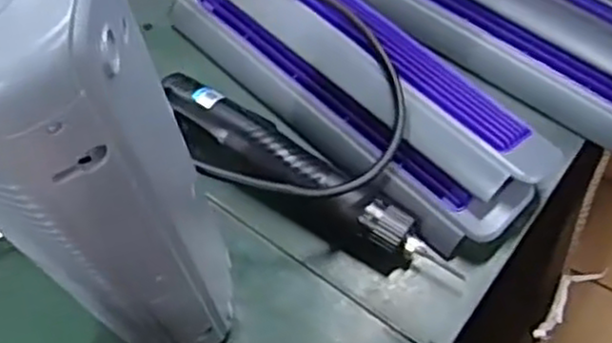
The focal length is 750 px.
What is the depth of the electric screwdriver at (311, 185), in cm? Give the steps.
Edges: (172, 109), (435, 256)
True size across the view ≈ 19.8 cm
Size in the image = √((435 − 172)² + (256 − 109)²) = 301 px
Distance = focal length × true size / size in the image = 750 × 19.8 / 301 = 49.3 cm
